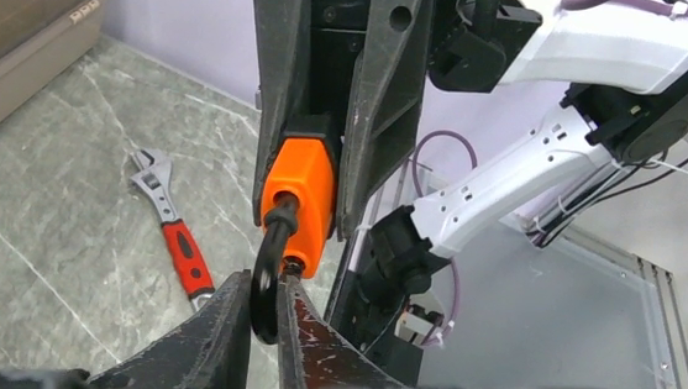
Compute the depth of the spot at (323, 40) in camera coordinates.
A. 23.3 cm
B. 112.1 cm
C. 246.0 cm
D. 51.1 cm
A
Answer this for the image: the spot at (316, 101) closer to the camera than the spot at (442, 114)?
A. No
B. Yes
B
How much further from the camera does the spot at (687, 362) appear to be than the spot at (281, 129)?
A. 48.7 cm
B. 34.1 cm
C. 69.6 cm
C
